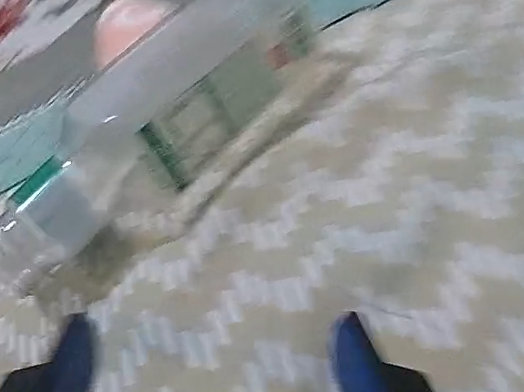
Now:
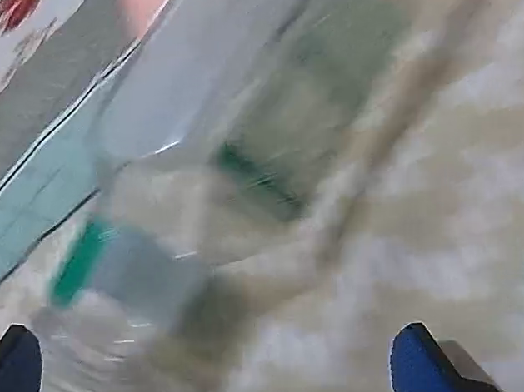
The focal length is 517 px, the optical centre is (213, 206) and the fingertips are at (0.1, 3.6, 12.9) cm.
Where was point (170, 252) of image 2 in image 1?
[88, 204]
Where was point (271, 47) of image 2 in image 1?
[186, 82]
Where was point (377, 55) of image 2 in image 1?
[254, 106]
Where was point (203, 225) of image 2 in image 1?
[114, 197]
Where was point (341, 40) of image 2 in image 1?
[229, 87]
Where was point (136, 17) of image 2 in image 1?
[104, 53]
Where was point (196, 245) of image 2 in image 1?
[106, 206]
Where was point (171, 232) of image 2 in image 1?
[92, 197]
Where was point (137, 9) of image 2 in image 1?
[106, 48]
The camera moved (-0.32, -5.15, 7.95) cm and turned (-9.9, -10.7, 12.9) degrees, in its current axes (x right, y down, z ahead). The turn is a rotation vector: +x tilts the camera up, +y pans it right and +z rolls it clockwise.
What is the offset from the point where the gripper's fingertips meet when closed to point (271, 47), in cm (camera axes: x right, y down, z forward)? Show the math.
Match in image 1: (186, 82)
Lens distortion: small
Corrected for the turn = (186, 82) rotated by (9.9, 10.7, -12.9) degrees = (244, -19)
Shift in y = -19 - 47 = -66 px
Pixels from centre = -19 - 206 = -225 px
Depth = (focal length · move down - pixels from centre · move ahead) / shift = (517 · (-5.15) - (-225) · 7.95) / (-66) = (-2662.55 - (-1788.75)) / (-66) = -873.8 / (-66) = 13.2 cm
Right of the camera = (x - centre x) · depth / focal length = (271 - 213) · 13.2 / 517 = 1.5 cm
Down from the camera = (y - centre y) · depth / focal length = (47 - 206) · 13.2 / 517 = -4.1 cm
From the fingertips = (right, down, depth) - fingertips = (1.5, -4.1, 13.2) - (0.1, 3.6, 12.9) = (1.4, -7.7, 0.3) cm
Between the fingers? no
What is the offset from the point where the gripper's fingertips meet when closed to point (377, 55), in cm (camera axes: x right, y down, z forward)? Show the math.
Match in image 1: (254, 106)
Lens distortion: too large to triangulate
Estimated depth ≈ 14.2 cm
Right of the camera ≈ 4.8 cm
Down from the camera ≈ -4.4 cm
From the fingertips = (right, down, depth) - fingertips = (4.8, -4.4, 14.2) - (0.1, 3.6, 12.9) = (4.7, -8.0, 1.3) cm
Between the fingers? no
